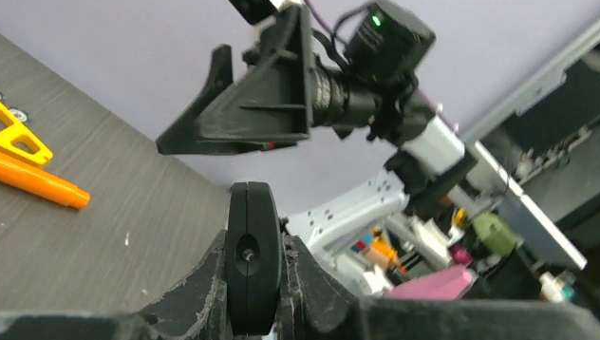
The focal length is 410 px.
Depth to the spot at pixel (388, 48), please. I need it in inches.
approximately 13.9 in

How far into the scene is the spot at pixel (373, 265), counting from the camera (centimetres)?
approximately 111.4 cm

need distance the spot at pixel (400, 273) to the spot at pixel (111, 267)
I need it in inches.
approximately 32.1 in

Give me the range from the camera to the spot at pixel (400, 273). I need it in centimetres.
approximately 113.4 cm

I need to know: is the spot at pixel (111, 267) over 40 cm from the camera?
yes

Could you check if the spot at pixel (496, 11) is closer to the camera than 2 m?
yes

